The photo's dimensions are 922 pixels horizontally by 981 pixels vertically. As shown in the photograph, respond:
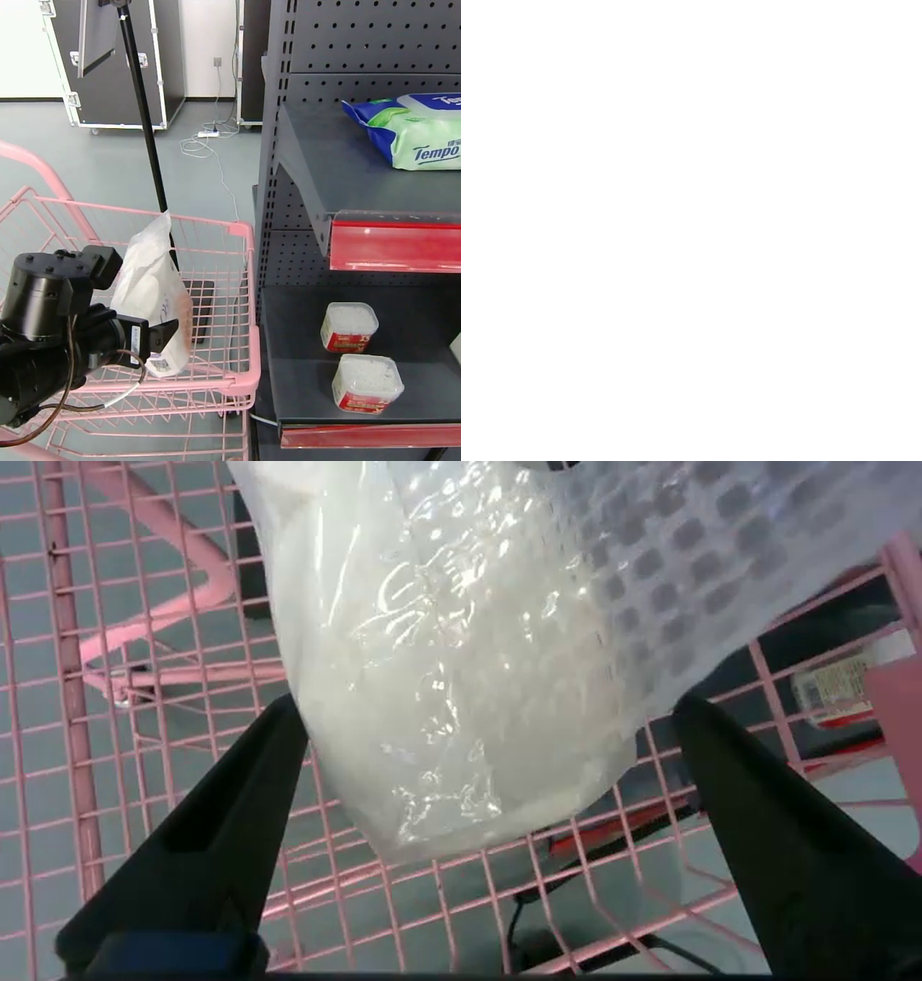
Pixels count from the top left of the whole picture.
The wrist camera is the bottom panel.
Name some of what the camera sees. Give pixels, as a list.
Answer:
- white bag [461,649]

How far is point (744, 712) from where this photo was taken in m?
0.362
